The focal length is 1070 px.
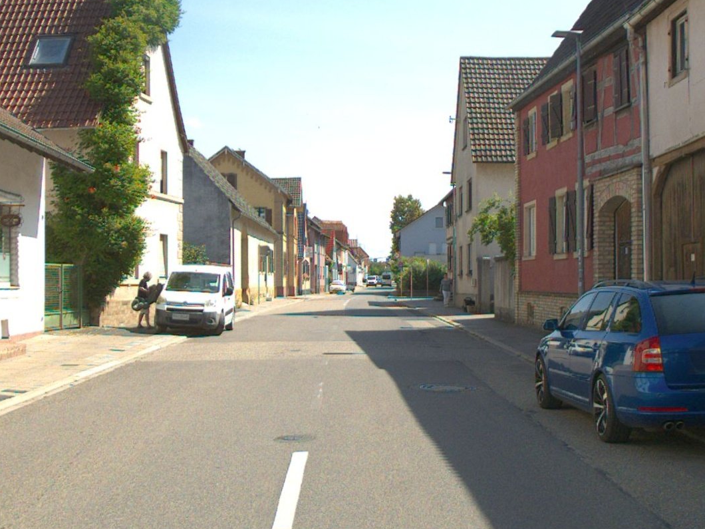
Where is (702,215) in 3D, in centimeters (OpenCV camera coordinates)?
(592, -79, 1830)

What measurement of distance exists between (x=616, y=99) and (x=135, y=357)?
11025mm

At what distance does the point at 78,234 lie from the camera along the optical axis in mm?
28598

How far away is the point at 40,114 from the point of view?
2940 cm

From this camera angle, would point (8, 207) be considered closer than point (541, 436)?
No

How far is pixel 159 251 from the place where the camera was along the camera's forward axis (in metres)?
34.9

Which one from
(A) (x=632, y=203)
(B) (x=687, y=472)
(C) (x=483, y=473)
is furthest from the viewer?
(A) (x=632, y=203)

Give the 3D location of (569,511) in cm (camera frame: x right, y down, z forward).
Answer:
(141, 153, 699)

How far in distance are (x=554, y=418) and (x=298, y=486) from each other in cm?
449

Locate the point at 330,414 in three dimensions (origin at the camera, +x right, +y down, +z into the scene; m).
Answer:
(-0.24, 1.54, 11.60)

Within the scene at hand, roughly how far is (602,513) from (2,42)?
28.6 metres

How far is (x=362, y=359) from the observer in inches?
751

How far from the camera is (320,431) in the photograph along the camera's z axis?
10397mm

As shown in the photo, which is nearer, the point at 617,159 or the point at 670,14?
the point at 670,14

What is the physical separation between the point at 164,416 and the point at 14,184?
43.3 ft

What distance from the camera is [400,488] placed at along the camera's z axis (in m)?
7.60

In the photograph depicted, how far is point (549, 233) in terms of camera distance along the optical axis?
28637mm

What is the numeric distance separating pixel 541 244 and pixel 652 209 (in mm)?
9441

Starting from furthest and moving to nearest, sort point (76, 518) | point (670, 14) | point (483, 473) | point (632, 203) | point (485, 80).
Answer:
point (485, 80), point (632, 203), point (670, 14), point (483, 473), point (76, 518)

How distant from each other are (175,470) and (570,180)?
63.7 ft

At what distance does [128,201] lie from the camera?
3020 centimetres

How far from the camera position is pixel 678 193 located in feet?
63.5

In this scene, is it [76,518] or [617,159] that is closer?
[76,518]
